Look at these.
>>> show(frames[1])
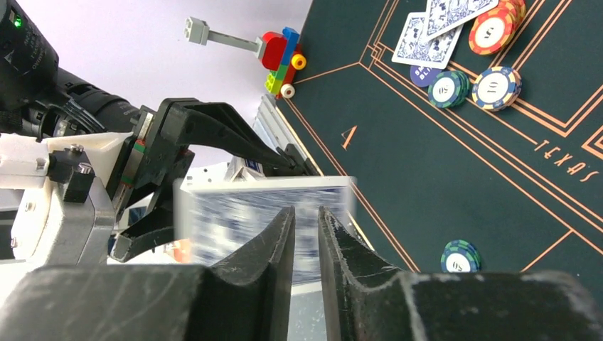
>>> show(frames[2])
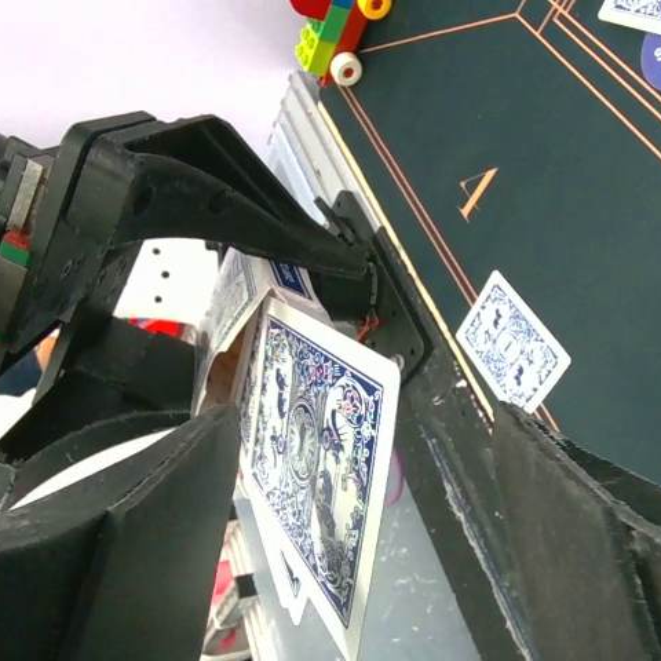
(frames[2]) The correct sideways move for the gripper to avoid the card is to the left.
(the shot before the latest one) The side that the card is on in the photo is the right.
